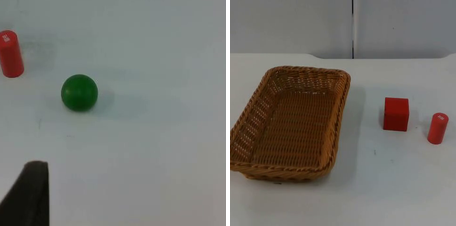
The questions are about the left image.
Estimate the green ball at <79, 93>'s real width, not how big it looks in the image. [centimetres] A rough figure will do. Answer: 4 centimetres
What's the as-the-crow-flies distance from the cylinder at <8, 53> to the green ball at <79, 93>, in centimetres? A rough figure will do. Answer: 10 centimetres
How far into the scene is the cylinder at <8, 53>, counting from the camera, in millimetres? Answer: 481 millimetres
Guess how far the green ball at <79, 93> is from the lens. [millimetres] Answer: 453 millimetres
